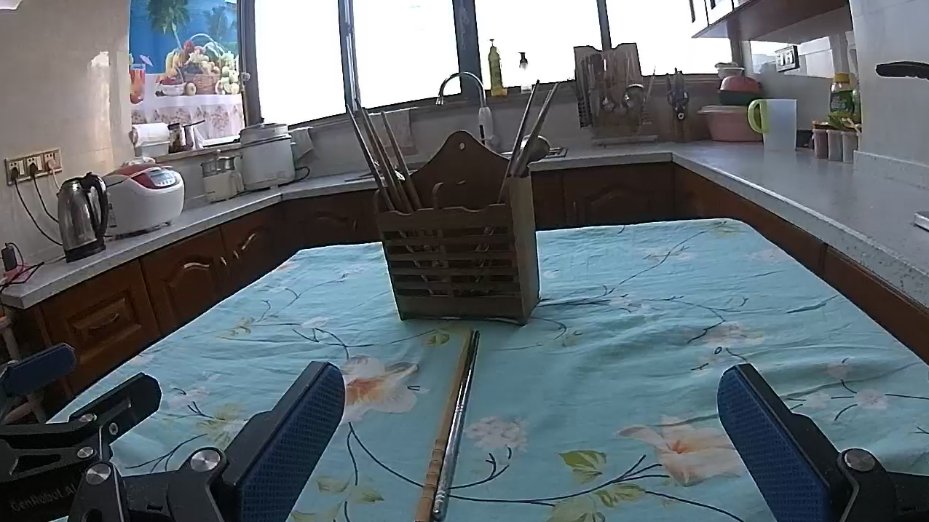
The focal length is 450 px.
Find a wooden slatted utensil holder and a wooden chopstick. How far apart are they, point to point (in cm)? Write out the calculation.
Wooden slatted utensil holder: pixel (460, 255), depth ≈ 42.1 cm
Wooden chopstick: pixel (424, 515), depth ≈ 19.4 cm
Gap across the image ≈ 12.5 cm
Depth gap = 42.1 - 19.4 = 22.7 cm
Distance = √(gap across the image² + depth gap²) = √(12.5² + 22.7²) = 25.9 cm
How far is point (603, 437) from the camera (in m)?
0.250
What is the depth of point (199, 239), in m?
1.098
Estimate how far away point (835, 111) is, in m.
1.025
